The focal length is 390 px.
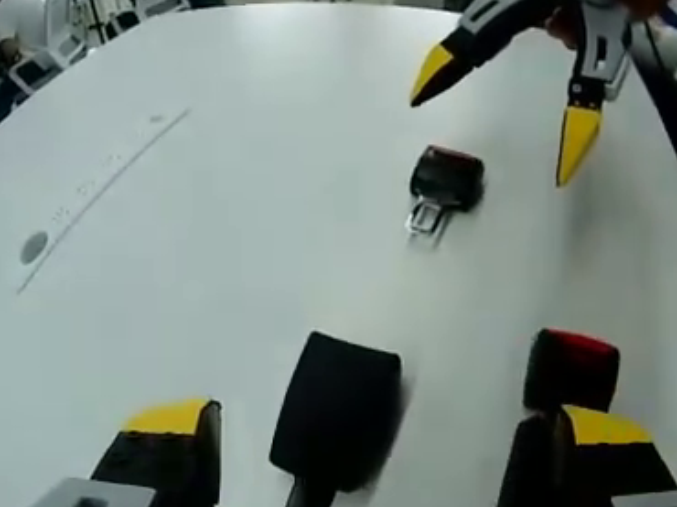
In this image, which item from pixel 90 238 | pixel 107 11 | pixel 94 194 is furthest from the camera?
pixel 107 11

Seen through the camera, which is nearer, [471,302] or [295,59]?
[471,302]

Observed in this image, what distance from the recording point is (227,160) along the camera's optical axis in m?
0.352

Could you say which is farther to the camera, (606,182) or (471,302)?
(606,182)

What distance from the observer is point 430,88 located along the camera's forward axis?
251mm

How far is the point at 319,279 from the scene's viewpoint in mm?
258

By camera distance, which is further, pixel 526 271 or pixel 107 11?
pixel 107 11

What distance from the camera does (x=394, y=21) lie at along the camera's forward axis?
57.9 cm

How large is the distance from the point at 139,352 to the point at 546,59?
607mm

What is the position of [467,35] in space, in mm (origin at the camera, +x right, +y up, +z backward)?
(87, 151, -227)

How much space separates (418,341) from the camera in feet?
0.729

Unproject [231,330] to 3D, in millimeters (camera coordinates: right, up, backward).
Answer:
(-69, -49, -238)

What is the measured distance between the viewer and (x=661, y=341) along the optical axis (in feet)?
0.631

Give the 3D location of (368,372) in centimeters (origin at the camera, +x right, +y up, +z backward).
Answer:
(1.4, -5.8, -18.3)

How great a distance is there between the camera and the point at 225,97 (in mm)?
437

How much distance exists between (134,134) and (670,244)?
1.882 ft

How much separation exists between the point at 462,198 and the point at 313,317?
0.447ft

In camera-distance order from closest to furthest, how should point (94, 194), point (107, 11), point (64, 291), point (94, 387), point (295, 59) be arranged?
point (94, 387) → point (64, 291) → point (94, 194) → point (295, 59) → point (107, 11)

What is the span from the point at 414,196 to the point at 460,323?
0.112 meters

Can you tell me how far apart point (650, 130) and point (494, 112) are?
0.214 m

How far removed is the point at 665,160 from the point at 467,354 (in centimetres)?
33.6

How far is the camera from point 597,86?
184 millimetres

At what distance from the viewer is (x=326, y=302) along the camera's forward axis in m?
0.245
